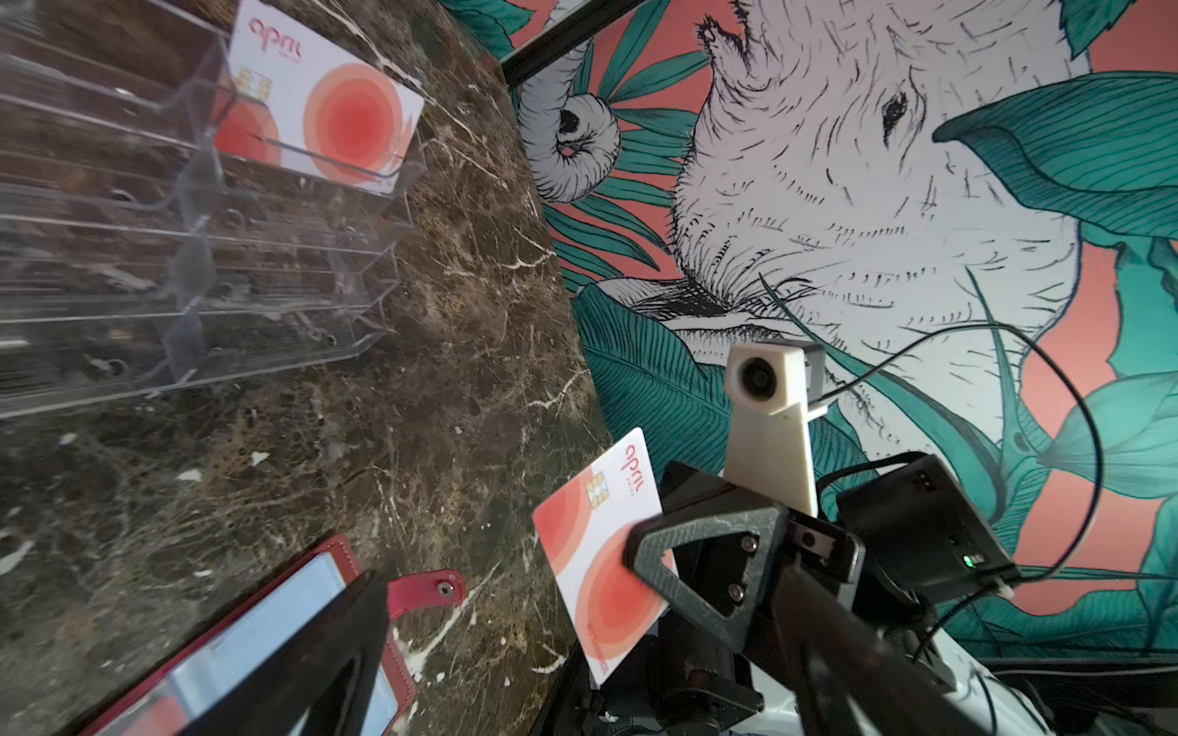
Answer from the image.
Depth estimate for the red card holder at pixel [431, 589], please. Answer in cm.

24.7 centimetres

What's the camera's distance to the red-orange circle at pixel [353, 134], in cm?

20.9 centimetres

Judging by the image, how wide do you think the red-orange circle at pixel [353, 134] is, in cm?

4.7 centimetres

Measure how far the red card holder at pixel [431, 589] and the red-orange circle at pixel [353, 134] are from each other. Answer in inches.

9.4 inches

